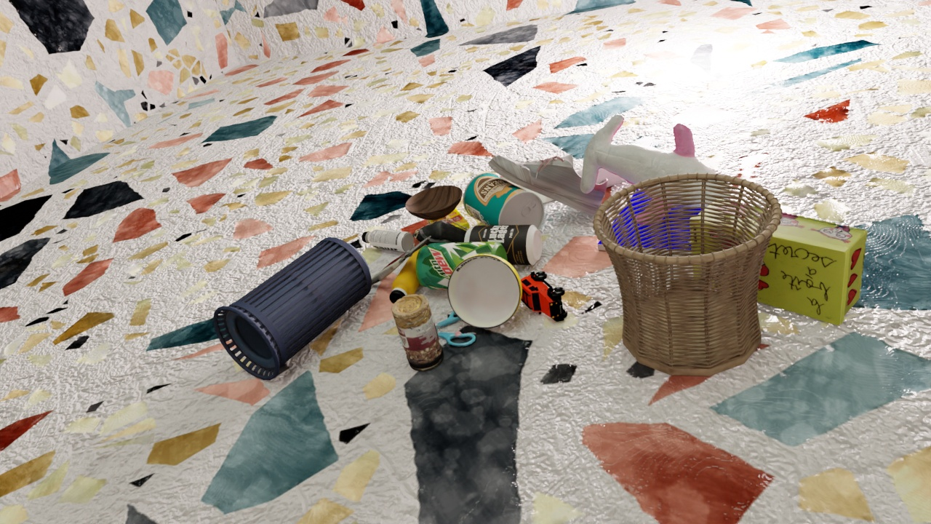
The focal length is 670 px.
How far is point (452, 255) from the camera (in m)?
1.12
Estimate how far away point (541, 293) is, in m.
1.03
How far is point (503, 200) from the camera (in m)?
1.25
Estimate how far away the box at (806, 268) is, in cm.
95.4
